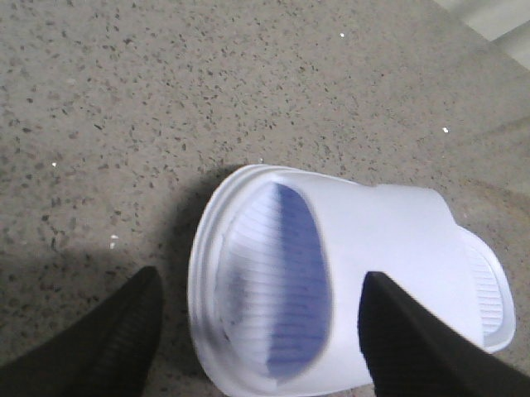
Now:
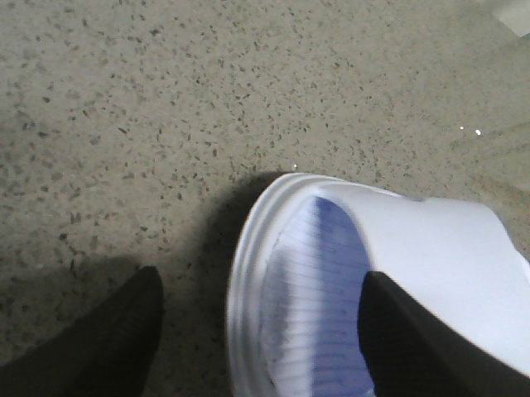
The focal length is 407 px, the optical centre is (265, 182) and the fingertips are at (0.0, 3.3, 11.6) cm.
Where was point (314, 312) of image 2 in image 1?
[275, 286]
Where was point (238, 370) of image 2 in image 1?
[198, 328]
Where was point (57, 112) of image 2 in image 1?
[39, 111]
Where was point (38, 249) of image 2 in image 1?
[23, 228]
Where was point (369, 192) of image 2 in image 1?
[323, 179]
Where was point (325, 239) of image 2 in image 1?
[286, 223]
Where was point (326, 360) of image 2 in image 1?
[286, 328]
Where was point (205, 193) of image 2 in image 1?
[175, 183]
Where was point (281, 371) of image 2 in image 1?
[240, 333]
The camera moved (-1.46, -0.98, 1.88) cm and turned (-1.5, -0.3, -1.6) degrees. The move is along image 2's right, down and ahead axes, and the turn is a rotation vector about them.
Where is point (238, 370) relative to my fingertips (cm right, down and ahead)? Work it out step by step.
In image 1: (198, 328)
Lens distortion: small
Without the rotation = (198, 328) rotated by (1.5, 0.3, 1.6) degrees = (197, 314)
Parallax in y = 314 - 370 = -56 px
Pixels from centre = 314 - 182 = 132 px
Depth = (focal length * move down - pixels from centre * move ahead) / parallax = (407 * (-0.98) - 132 * 1.88) / (-56) = (-398.86 - 248.16) / (-56) = -647.02 / (-56) = 11.6 cm
Right of the camera = (x - centre x) * depth / focal length = (238 - 265) * 11.6 / 407 = -0.8 cm
Down from the camera = (y - centre y) * depth / focal length = (370 - 182) * 11.6 / 407 = 5.4 cm
From the fingertips = (right, down, depth) - fingertips = (-0.8, 5.4, 11.6) - (0.0, 3.3, 11.6) = (-0.8, 2.1, 0.0) cm
Would the fingertips close on that exact spot? no
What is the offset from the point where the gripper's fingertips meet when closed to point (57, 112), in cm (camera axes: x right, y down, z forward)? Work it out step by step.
In image 1: (39, 111)
Lens distortion: small
Without the rotation = (39, 111) rotated by (1.5, 0.3, 1.6) degrees = (43, 94)
Parallax in y = 94 - 112 = -18 px
Pixels from centre = 94 - 182 = -88 px
Depth = (focal length * move down - pixels from centre * move ahead) / parallax = (407 * (-0.98) - (-88) * 1.88) / (-18) = (-398.86 - (-165.44)) / (-18) = -233.42 / (-18) = 13.0 cm
Right of the camera = (x - centre x) * depth / focal length = (57 - 265) * 13.0 / 407 = -6.6 cm
Down from the camera = (y - centre y) * depth / focal length = (112 - 182) * 13.0 / 407 = -2.2 cm
From the fingertips = (right, down, depth) - fingertips = (-6.6, -2.2, 13.0) - (0.0, 3.3, 11.6) = (-6.6, -5.5, 1.4) cm
Would the fingertips close on that exact spot? no
